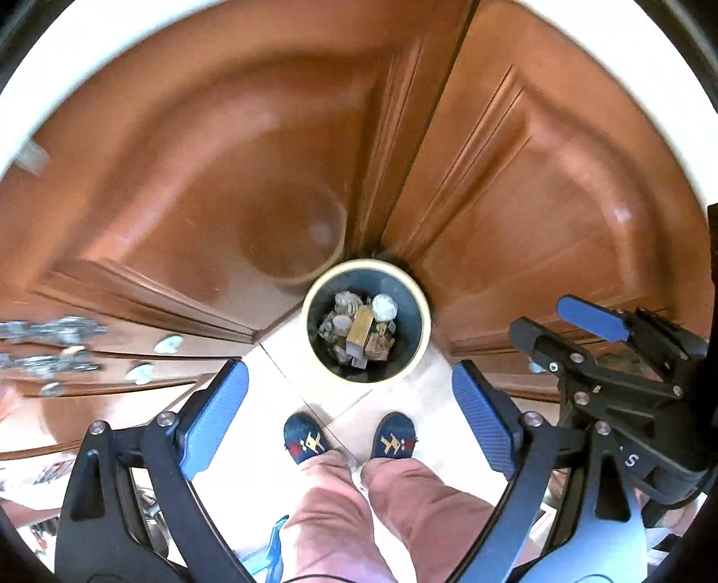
Relative to the round bin at [424, 331], the tiled floor at [315, 380] is further back by 20.8 centimeters.
The range from the camera to the trash at [359, 329] is 62.0 centimeters.
Of the point at [265, 429] and the point at [426, 134], the shallower in depth is the point at [426, 134].
